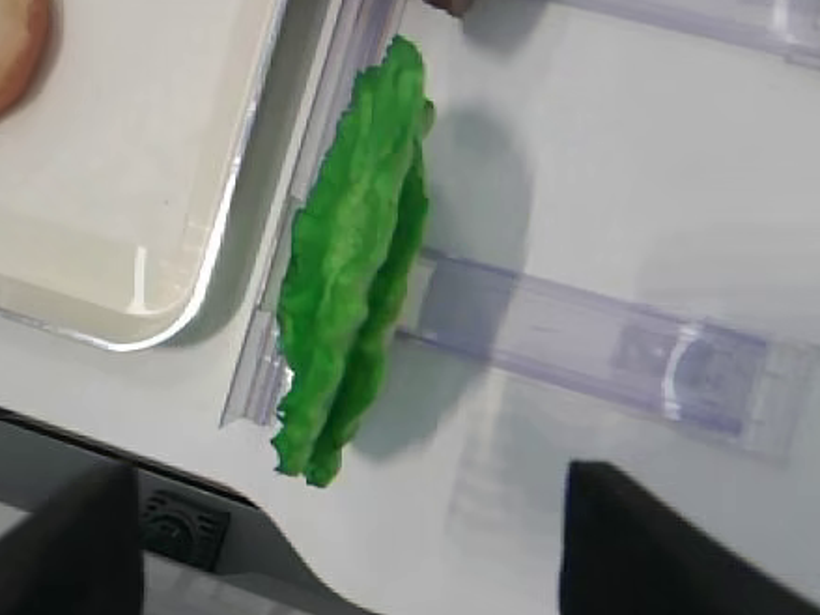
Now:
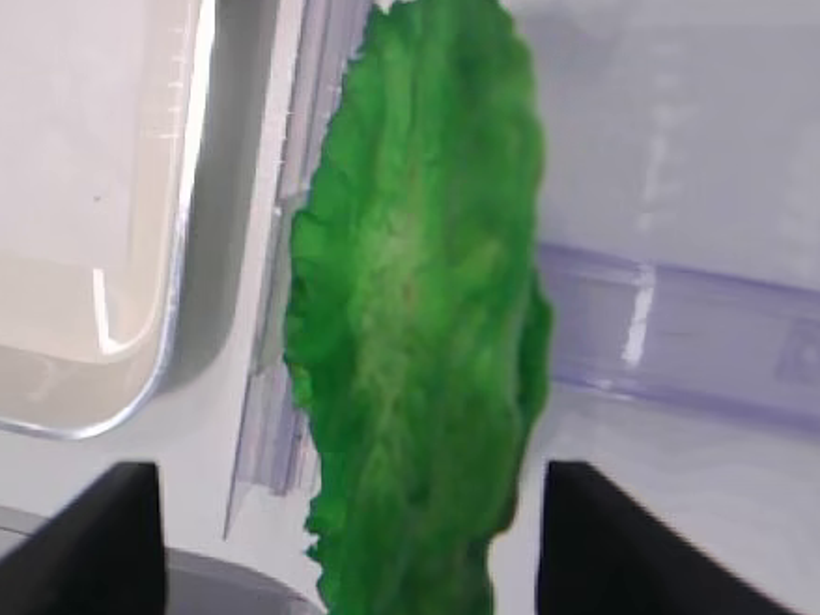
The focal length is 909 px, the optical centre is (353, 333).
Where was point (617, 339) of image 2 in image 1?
[511, 331]
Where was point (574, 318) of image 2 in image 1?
[477, 313]
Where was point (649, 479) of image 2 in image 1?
[523, 436]
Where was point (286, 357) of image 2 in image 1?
[278, 312]
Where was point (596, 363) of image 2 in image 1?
[495, 347]
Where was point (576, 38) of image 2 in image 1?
[489, 129]
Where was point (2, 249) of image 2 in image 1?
[95, 231]
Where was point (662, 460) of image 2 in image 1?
[532, 422]
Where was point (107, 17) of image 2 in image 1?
[194, 87]
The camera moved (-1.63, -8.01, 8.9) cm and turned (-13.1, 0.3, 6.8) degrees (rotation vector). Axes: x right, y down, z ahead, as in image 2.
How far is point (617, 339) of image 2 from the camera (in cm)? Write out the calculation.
Match in image 1: (511, 331)
Lens distortion: small
Corrected for the turn = (511, 331) rotated by (13.1, -0.3, -6.8) degrees = (497, 101)
Disparity in y = 101 - 339 = -238 px
Pixels from centre = 101 - 333 = -232 px
Depth = (focal length × move down - pixels from centre × move ahead) / disparity = (909 × (-8.01) - (-232) × 8.9) / (-238) = (-7281.09 - (-2064.8)) / (-238) = -5216.29 / (-238) = 21.9 cm
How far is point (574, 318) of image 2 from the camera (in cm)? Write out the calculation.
Match in image 1: (477, 313)
Lens distortion: small
Corrected for the turn = (477, 313) rotated by (13.1, -0.3, -6.8) degrees = (460, 86)
Disparity in y = 86 - 318 = -232 px
Pixels from centre = 86 - 333 = -247 px
Depth = (focal length × move down - pixels from centre × move ahead) / disparity = (909 × (-8.01) - (-247) × 8.9) / (-232) = (-7281.09 - (-2198.3)) / (-232) = -5082.79 / (-232) = 21.9 cm
